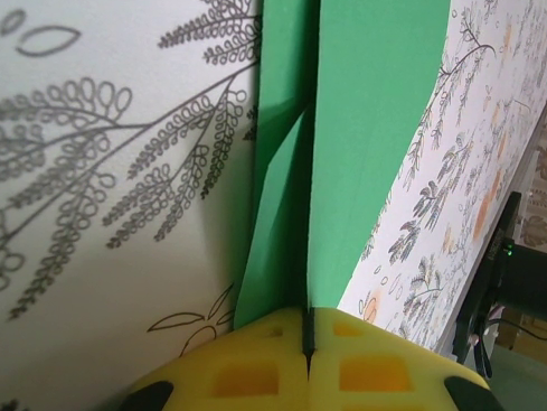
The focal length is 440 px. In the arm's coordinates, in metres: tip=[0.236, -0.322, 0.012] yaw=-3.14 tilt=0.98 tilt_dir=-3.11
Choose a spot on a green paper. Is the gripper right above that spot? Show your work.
Green paper: at (274, 278)
Spot straight below the gripper: (282, 317)
Offset right in the picture ≈ -0.005 m
Offset up in the picture ≈ 0.016 m
Picture right, in the arm's axes = (cos(yaw), sin(yaw)) = (cos(-3.14), sin(-3.14)) = (-1.000, -0.002)
Picture up, in the arm's axes = (-sin(yaw), cos(yaw)) = (0.002, -1.000)
Move = offset right × picture right + offset up × picture up = -0.005 × (-1.000, -0.002) + 0.016 × (0.002, -1.000) = (0.005, -0.016) m
Target = tip + move = (0.236, -0.322) + (0.005, -0.016) = (0.241, -0.338) m
Length of the move = √(0.005² + (-0.016)²) = 0.017 m
Lined up (within 0.02 m)? 0.017 < 0.02, so yes
